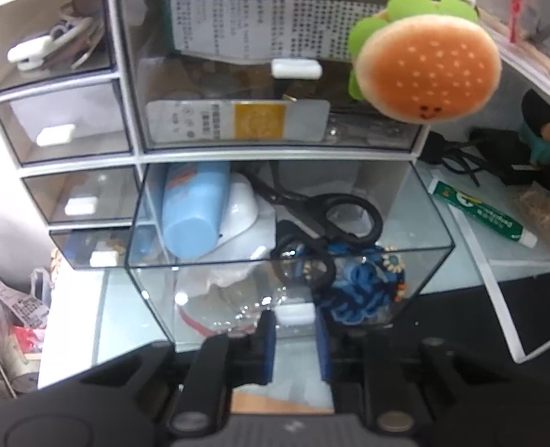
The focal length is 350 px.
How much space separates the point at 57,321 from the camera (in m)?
0.199

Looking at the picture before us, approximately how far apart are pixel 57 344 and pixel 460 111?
0.264 meters

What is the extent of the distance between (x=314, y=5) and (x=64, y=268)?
236 millimetres

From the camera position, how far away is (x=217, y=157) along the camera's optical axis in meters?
0.168

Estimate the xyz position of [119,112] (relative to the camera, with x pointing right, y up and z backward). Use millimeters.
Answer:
(-72, 51, -144)

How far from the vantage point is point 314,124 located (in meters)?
0.162

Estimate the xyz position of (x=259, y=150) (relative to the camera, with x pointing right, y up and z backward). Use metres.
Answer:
(-0.008, 0.036, -0.168)

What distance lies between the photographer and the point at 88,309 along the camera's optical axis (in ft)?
0.683

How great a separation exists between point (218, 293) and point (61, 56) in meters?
0.128

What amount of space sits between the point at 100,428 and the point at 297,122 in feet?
0.478

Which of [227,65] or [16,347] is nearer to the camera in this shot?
[227,65]

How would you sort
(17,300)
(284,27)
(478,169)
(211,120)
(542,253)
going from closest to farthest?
(284,27) → (211,120) → (542,253) → (478,169) → (17,300)

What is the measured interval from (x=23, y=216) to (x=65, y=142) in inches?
14.08

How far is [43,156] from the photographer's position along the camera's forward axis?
0.500 ft

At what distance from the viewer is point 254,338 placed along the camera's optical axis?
0.328 feet

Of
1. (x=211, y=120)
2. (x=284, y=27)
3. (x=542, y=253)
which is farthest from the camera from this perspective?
(x=542, y=253)

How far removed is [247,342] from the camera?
0.097 m

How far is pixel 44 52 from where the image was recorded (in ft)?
0.351

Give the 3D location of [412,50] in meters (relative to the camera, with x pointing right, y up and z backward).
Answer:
(0.046, 0.060, -0.101)

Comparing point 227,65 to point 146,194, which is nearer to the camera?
point 227,65

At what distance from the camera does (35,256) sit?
0.450 metres

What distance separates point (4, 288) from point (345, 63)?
1.579ft

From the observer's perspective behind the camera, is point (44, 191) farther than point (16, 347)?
No
